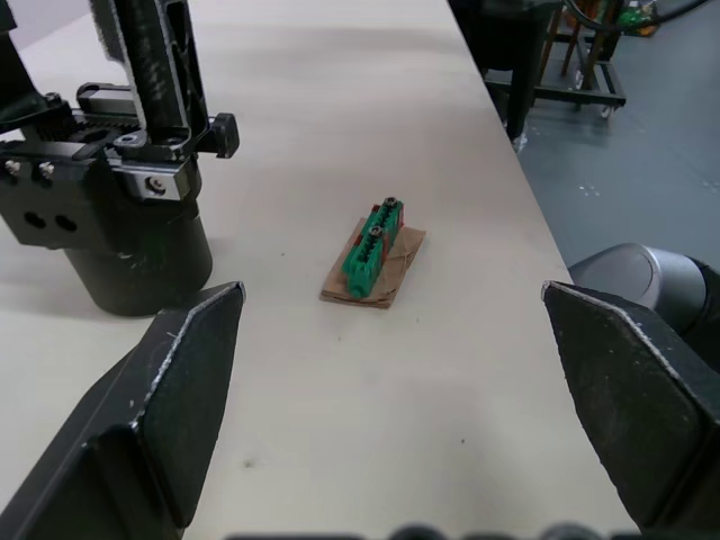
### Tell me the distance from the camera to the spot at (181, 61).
About 11.9 centimeters.

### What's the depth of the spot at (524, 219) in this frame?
Roughly 20.6 centimeters from the viewpoint.

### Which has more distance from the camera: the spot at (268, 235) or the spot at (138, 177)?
The spot at (268, 235) is further away.

